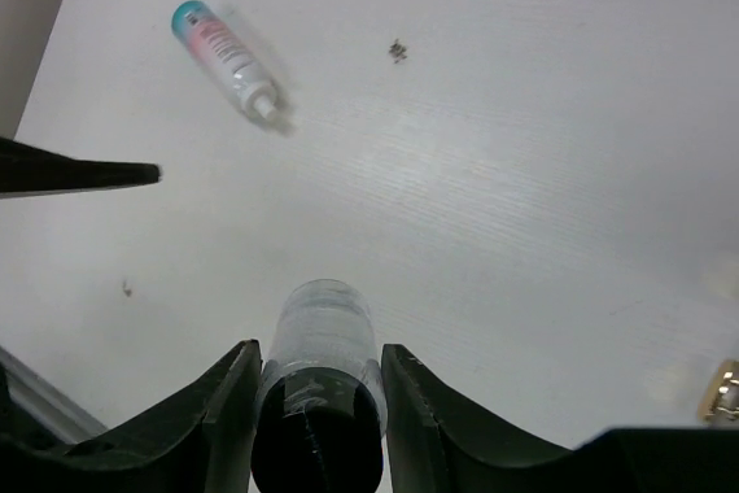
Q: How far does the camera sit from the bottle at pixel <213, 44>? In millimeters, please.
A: 470
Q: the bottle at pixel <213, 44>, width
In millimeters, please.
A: 40
